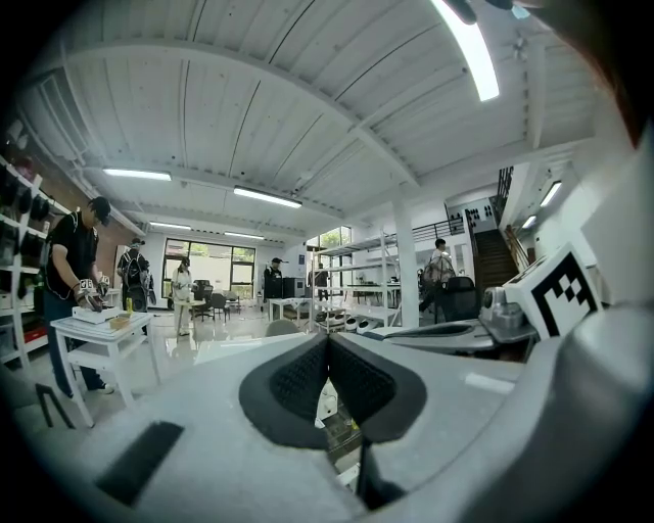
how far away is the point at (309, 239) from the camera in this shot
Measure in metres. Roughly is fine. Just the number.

4.8

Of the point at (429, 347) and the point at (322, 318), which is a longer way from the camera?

point at (322, 318)

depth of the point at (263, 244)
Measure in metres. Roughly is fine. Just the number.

4.8

